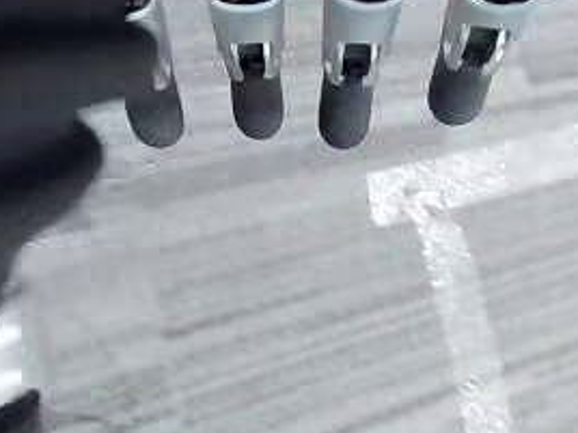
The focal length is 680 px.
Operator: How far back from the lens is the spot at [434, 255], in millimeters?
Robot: 675 mm.
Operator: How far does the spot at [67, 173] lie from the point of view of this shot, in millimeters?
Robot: 82 mm.
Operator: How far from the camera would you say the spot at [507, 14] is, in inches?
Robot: 4.9 in.
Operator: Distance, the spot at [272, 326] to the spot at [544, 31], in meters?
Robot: 0.442 m.
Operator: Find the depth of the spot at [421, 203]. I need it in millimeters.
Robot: 673 mm.
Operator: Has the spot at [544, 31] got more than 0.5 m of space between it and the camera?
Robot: Yes.
